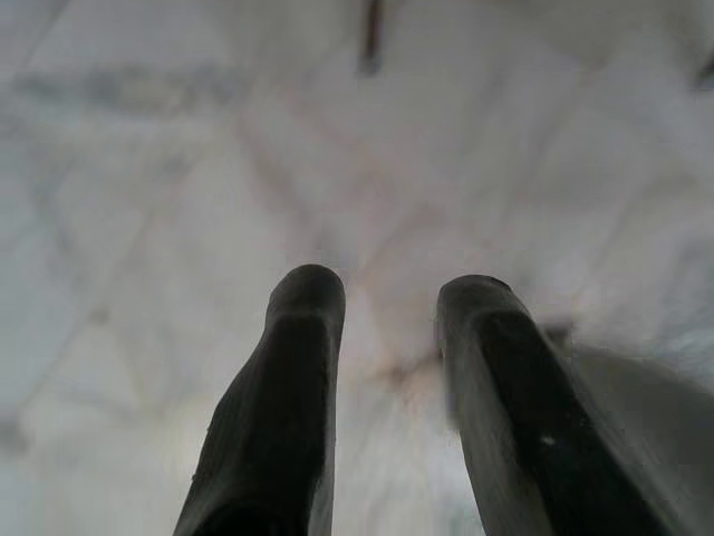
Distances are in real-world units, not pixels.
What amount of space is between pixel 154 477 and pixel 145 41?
67.2cm

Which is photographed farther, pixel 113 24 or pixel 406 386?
pixel 113 24

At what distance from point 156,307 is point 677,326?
28.61 inches

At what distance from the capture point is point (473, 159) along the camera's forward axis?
0.633m

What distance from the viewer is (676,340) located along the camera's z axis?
23.81 inches

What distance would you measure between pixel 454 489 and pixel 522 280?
0.991ft

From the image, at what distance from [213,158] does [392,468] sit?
1.667 ft

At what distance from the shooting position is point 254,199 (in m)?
0.647

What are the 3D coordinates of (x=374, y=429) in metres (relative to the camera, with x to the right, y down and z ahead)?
(0.019, 0.228, 0.633)

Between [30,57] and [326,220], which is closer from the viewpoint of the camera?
[326,220]

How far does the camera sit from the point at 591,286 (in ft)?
2.019

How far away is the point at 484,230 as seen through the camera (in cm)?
62.5

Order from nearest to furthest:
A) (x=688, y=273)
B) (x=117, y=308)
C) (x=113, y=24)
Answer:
(x=688, y=273), (x=117, y=308), (x=113, y=24)

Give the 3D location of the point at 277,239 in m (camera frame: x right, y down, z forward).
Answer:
(-0.118, -0.037, 0.644)

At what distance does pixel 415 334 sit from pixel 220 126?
0.409 m

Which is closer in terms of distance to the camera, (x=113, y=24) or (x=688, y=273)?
(x=688, y=273)

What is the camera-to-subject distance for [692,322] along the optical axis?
60.5 cm

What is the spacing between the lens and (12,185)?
0.748 m

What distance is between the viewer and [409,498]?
2.057 feet

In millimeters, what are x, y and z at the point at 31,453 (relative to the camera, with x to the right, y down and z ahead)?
(-500, 287, 687)

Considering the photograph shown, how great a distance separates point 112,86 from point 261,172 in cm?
31.1

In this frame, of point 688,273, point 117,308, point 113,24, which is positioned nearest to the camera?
point 688,273

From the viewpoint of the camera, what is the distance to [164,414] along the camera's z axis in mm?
659
